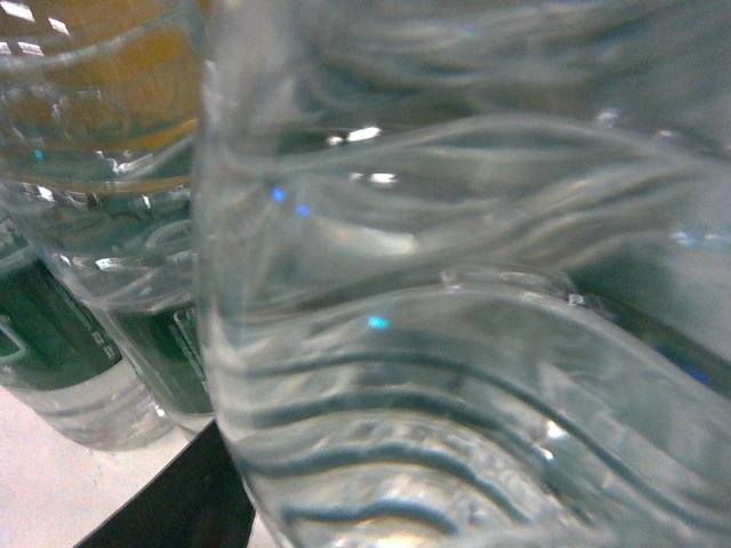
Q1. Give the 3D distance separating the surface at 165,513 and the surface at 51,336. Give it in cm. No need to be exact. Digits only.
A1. 9

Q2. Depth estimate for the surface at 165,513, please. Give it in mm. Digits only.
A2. 68

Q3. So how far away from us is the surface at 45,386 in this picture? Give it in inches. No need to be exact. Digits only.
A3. 6

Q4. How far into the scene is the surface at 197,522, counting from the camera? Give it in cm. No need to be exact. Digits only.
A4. 7

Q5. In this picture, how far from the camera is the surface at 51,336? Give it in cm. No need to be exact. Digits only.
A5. 13

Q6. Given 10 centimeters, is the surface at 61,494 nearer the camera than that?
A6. no

